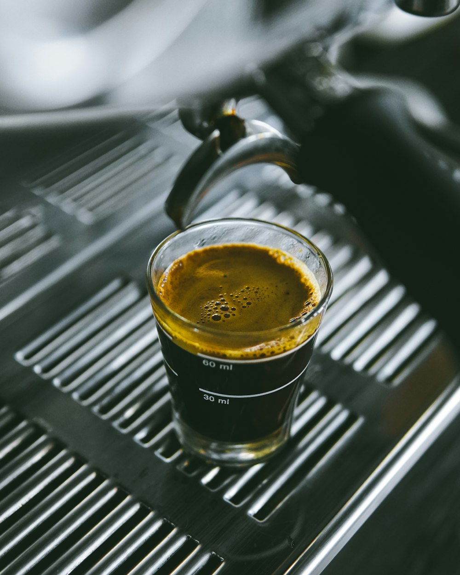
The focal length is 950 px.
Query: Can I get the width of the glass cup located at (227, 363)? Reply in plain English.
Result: The span of the glass cup located at (227, 363) from edge to edge is 5.0 centimetres.
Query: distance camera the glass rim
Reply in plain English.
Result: Looking through the camera, the glass rim is about 29.4 centimetres away.
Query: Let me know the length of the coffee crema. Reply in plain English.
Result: Judging from the image, the coffee crema is about 5.6 centimetres long.
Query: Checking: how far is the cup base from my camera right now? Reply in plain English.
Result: Seen from the camera, the cup base lies at a depth of 33.5 centimetres.
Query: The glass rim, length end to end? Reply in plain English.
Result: The overall length of the glass rim works out to 6.0 centimetres.
